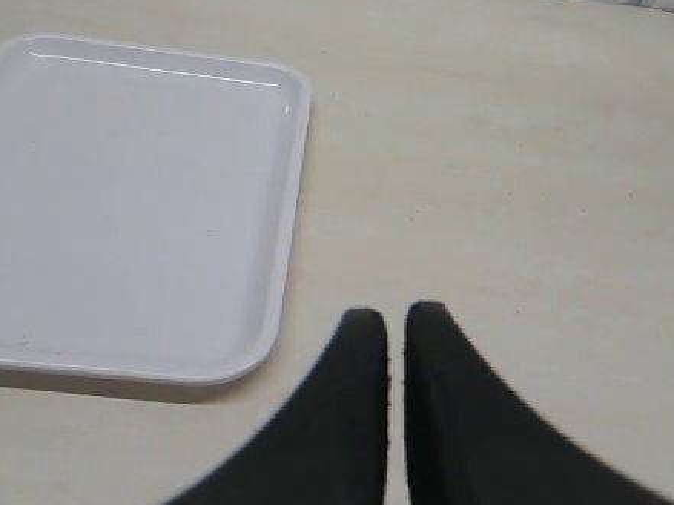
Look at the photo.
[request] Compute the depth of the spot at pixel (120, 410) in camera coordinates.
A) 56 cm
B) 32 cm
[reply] B)
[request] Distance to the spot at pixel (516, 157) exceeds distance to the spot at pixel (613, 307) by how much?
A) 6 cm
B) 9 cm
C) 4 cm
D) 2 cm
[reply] B)
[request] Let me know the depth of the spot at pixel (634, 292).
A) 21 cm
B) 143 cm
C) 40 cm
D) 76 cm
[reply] C)
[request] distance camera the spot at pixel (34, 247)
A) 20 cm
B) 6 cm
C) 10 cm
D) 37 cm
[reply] D)
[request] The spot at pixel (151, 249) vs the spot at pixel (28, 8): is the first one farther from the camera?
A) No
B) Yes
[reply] A)
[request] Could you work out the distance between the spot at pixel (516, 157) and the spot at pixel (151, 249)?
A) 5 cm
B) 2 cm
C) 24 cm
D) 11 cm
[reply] C)
